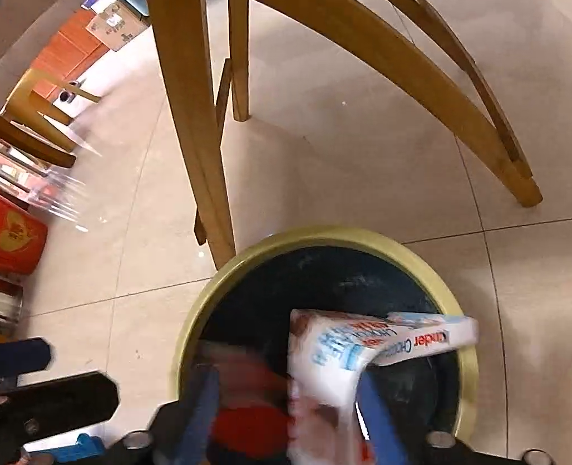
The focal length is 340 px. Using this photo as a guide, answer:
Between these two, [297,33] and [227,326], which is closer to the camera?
[227,326]

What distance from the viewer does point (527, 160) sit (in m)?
0.51

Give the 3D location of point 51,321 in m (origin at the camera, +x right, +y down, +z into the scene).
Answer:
(-0.822, 0.275, 0.967)

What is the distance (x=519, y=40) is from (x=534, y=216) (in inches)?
20.39

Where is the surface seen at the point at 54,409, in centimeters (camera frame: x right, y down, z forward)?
(-9.4, 6.6, 10.0)

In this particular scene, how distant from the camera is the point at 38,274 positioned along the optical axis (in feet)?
3.73

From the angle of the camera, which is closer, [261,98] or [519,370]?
[519,370]

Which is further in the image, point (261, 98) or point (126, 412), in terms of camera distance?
point (261, 98)

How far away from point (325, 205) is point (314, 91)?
341 millimetres

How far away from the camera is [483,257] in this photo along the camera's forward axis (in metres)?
0.49

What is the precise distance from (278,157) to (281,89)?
23.9 centimetres

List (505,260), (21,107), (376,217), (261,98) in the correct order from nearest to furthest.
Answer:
(505,260), (376,217), (261,98), (21,107)

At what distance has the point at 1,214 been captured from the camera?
112.5 centimetres

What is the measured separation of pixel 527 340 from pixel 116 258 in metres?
0.99

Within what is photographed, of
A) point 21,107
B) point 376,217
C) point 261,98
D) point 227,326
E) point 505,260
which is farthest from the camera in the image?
point 21,107

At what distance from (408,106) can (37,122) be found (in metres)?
1.76

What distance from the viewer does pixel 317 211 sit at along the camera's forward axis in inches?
26.24

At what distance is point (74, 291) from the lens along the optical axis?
3.143ft

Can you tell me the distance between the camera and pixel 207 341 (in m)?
0.35

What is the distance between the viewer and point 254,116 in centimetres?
87.0

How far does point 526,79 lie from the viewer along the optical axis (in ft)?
1.88

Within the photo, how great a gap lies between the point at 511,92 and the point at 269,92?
606mm

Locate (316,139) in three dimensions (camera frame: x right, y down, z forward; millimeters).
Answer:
(68, -208, 745)
